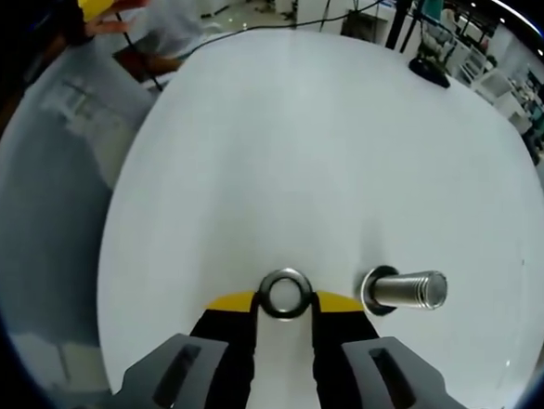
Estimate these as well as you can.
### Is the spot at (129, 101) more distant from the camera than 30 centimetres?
No.

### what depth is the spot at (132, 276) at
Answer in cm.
Maybe 12.7 centimetres.

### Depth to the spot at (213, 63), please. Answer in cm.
Somewhere near 23.2 centimetres.

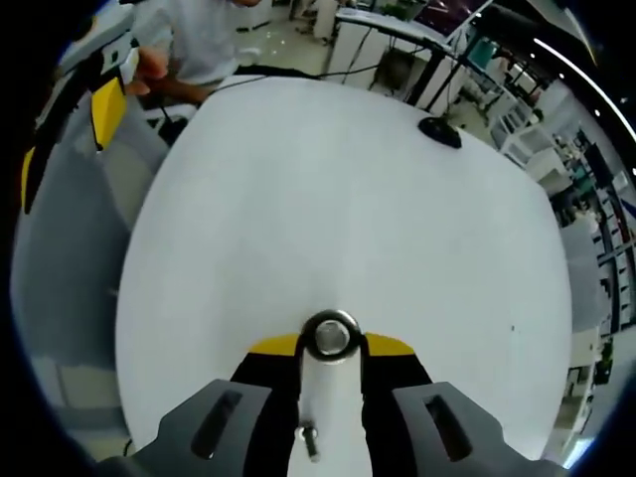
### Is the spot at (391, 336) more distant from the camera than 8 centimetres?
Yes.

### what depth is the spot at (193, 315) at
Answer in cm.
Maybe 17.2 centimetres.

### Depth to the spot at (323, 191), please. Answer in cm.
Somewhere near 24.6 centimetres.

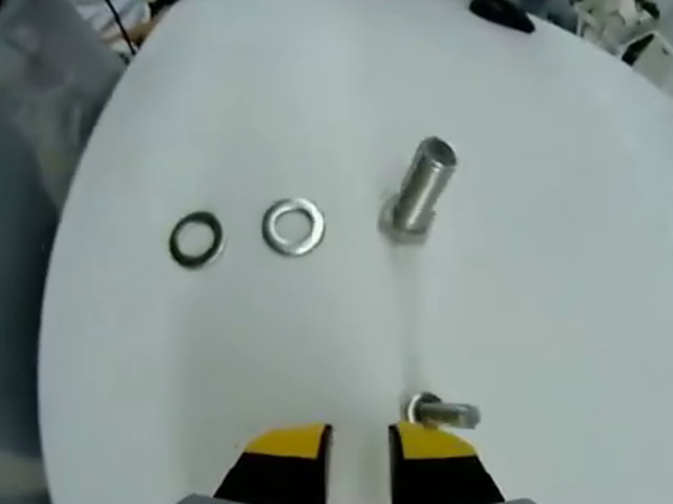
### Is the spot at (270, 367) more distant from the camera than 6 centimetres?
Yes.

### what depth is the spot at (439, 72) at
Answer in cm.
Maybe 26.7 centimetres.

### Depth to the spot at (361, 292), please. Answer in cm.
Somewhere near 17.6 centimetres.

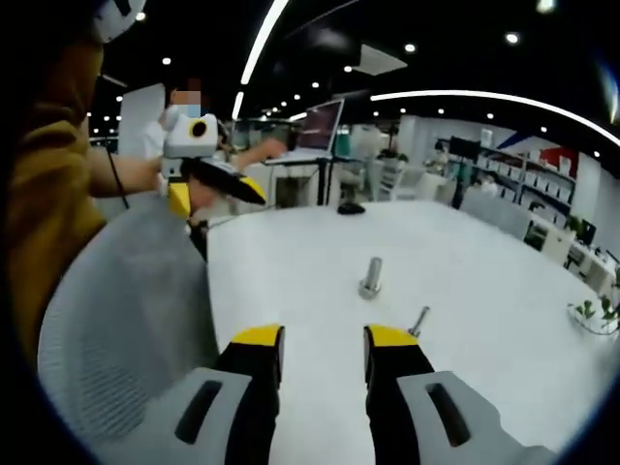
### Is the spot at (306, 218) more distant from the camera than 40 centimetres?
Yes.

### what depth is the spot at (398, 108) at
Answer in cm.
Maybe 376.5 centimetres.

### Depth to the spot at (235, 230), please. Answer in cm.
Somewhere near 52.9 centimetres.

